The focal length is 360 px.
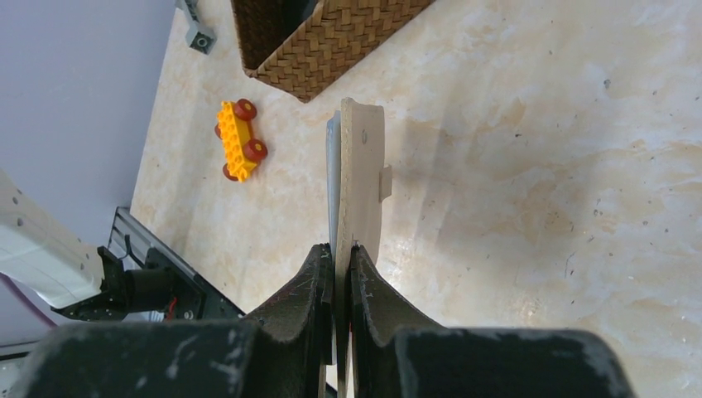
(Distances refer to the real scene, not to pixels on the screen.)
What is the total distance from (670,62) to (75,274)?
557 mm

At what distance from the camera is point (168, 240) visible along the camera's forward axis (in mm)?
589

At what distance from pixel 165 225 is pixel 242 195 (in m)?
0.223

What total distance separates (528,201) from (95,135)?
2.514 ft

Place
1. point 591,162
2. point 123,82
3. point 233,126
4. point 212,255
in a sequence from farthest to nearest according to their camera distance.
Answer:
point 123,82
point 212,255
point 233,126
point 591,162

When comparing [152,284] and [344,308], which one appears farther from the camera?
[152,284]

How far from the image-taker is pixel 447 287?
28.0cm

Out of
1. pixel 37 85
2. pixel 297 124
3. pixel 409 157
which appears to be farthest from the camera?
pixel 37 85

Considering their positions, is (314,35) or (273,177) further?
(273,177)

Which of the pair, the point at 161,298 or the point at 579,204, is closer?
the point at 579,204

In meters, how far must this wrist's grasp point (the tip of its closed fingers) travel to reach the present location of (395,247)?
0.172

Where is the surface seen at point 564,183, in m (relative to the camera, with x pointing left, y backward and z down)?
(-0.142, -0.237, -0.012)

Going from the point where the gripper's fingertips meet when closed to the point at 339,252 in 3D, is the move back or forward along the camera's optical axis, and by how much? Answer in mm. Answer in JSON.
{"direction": "back", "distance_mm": 31}

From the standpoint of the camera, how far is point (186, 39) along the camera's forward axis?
21.89 inches

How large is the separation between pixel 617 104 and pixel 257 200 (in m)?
0.366

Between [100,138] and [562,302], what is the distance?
800mm

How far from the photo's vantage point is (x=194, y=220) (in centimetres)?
54.3

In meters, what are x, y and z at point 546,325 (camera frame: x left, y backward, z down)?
(-0.129, -0.234, 0.082)

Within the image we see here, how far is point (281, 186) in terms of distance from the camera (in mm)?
421

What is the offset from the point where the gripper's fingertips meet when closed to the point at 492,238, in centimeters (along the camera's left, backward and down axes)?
(-10.8, -11.3, 0.7)

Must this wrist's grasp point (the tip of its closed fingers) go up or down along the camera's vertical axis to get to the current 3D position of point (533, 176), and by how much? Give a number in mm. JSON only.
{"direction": "up", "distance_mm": 38}

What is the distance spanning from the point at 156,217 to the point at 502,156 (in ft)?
1.927

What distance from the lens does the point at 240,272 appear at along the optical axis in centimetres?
45.4

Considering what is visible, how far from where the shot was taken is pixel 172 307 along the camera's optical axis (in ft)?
1.731

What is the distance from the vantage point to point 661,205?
20.4 cm

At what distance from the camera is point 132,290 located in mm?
492

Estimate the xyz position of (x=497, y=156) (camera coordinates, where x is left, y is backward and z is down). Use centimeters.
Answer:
(-10.9, -26.7, -3.4)
